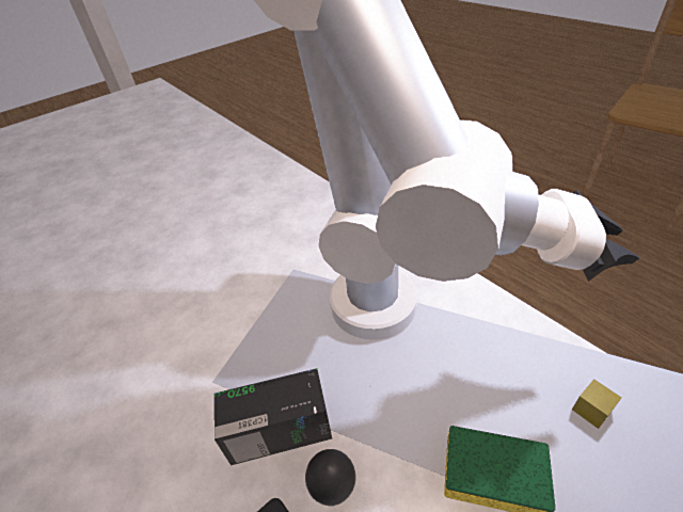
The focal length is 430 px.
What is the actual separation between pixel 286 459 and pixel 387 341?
22.0cm

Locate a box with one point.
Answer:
(271, 417)

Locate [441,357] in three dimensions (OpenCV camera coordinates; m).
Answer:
(0.146, 0.149, 0.624)

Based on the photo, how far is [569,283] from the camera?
1.78 metres

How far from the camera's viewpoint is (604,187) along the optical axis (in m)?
2.23

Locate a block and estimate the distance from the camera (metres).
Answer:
(596,403), 0.520 metres

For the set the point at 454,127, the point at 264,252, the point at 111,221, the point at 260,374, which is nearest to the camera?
the point at 454,127

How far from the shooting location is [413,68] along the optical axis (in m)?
0.36

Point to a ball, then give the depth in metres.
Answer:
(330, 477), 0.463 metres

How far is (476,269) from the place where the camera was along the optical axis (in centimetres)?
37.4

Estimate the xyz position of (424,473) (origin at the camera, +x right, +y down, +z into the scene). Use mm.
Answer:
(99, 260, 511)

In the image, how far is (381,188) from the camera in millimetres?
512

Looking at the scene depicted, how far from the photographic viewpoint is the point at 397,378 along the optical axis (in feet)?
1.99

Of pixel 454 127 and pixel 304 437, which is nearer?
pixel 454 127

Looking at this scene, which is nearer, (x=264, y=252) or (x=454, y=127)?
(x=454, y=127)

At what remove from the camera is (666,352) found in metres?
1.51

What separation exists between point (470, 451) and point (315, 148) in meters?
2.48

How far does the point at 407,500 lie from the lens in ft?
1.61

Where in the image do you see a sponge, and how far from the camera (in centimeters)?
(498,472), 47.5 centimeters

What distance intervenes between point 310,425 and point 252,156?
2.546 ft

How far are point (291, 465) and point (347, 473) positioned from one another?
9.2cm
